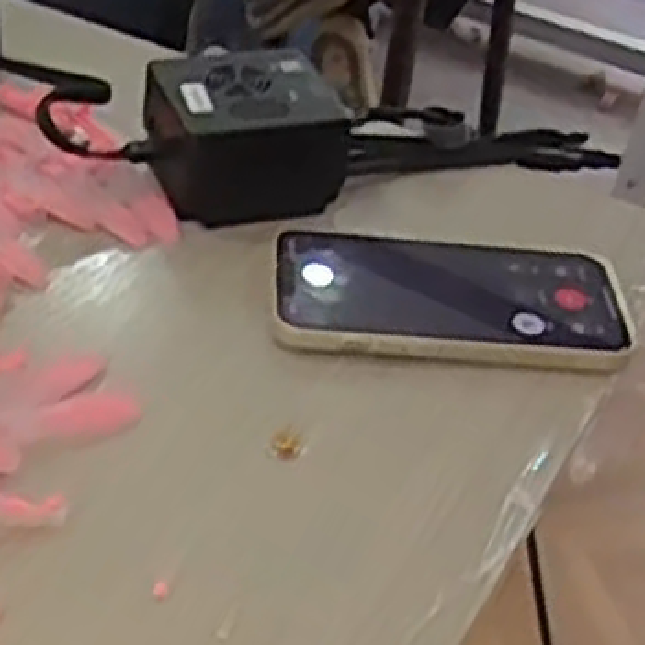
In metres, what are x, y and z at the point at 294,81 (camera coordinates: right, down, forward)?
(-0.012, -0.107, 0.565)

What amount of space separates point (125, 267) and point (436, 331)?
5.18 inches

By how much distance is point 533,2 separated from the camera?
2438 millimetres

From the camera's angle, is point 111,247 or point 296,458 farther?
point 111,247

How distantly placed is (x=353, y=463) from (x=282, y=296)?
3.05 inches

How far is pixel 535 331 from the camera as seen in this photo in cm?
50.3

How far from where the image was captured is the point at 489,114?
2.119m

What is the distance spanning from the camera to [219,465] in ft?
1.464

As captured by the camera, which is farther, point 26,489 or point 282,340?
point 282,340

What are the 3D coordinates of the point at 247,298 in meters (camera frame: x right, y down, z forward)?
(-0.030, -0.010, 0.502)

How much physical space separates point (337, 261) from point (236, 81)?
105 mm

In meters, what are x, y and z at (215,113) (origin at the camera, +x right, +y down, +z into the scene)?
(-0.045, -0.089, 0.535)

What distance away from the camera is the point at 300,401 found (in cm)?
47.1

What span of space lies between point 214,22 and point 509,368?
158.2 centimetres

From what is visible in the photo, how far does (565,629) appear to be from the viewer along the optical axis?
1306mm

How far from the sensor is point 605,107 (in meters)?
2.290

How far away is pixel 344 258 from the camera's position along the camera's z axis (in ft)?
1.704

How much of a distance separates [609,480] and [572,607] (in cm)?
19.5

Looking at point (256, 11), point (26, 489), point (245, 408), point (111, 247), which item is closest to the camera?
point (26, 489)

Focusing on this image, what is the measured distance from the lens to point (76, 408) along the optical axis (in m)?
0.443

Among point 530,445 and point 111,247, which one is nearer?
point 530,445

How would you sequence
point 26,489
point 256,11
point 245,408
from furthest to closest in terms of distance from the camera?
point 256,11, point 245,408, point 26,489

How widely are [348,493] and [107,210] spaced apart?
18.1cm
